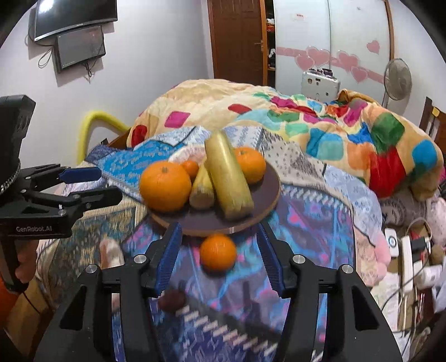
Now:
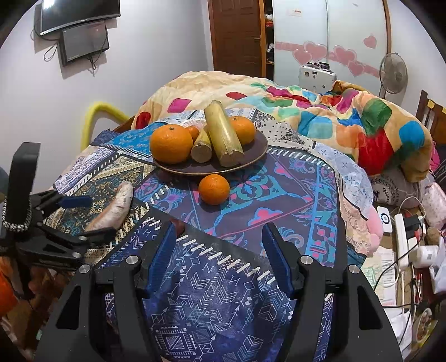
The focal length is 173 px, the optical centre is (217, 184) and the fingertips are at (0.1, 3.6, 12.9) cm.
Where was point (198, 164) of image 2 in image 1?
[197, 212]
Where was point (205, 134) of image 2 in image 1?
[206, 175]
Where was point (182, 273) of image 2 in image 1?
[186, 348]
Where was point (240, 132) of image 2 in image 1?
[248, 172]
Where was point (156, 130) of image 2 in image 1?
[147, 170]
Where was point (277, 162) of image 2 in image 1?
[291, 206]
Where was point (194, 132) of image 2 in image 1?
[192, 168]
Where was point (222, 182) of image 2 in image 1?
[227, 247]
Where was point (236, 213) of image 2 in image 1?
[243, 280]
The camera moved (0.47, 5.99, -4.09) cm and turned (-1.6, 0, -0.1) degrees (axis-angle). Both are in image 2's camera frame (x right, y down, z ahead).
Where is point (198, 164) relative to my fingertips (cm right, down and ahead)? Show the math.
In image 1: (197, 212)
Lens distortion: small
With the camera's turn undone = (197, 212) rotated by (1.6, 0, 0.1) degrees = (197, 207)
Disparity in y = 207 - 164 = 43 px
Pixels from centre = 207 - 184 = 23 px
Depth = (focal length * move down - pixels from centre * move ahead) / disparity = (173 * 5.99 - 23 * (-4.09)) / 43 = (1036.27 - (-94.07)) / 43 = 1130.34 / 43 = 26.3 cm
Right of the camera = (x - centre x) * depth / focal length = (198 - 217) * 26.3 / 173 = -2.9 cm
Down from the camera = (y - centre y) * depth / focal length = (164 - 184) * 26.3 / 173 = -3.0 cm
From the fingertips = (right, down, depth) - fingertips = (-2.9, -3.0, 26.3) - (0.1, 3.6, 12.9) = (-3.0, -6.6, 13.4) cm
If I closed now, would that point be between the fingertips? no
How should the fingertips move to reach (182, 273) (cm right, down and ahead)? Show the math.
In image 1: (186, 348)
Lens distortion: too large to triangulate
Estimated depth: about 14.4 cm
Right of the camera: about -3.3 cm
Down from the camera: about 8.3 cm
From the fingertips = (right, down, depth) - fingertips = (-3.3, 8.3, 14.4) - (0.1, 3.6, 12.9) = (-3.4, 4.7, 1.5) cm
If I closed now, would that point be between the fingertips? no
